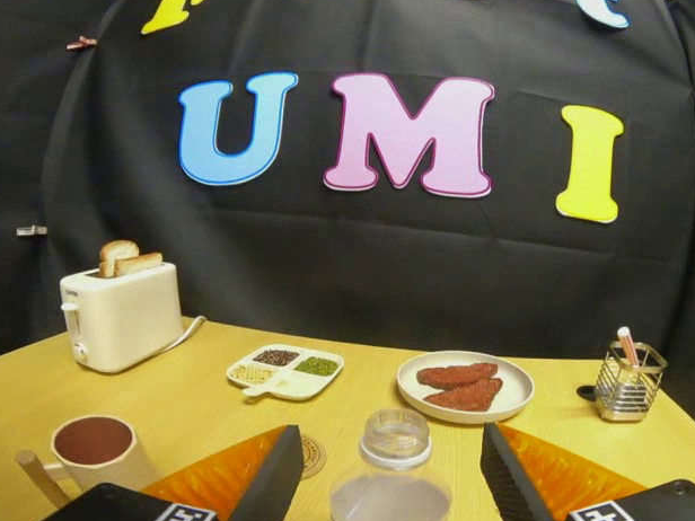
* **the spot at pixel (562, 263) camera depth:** 69.2 cm
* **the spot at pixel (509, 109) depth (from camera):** 68.2 cm
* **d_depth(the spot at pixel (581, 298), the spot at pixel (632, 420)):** 34.9 cm
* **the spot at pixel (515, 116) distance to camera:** 68.1 cm
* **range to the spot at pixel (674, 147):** 60.5 cm
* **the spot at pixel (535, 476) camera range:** 8.3 cm
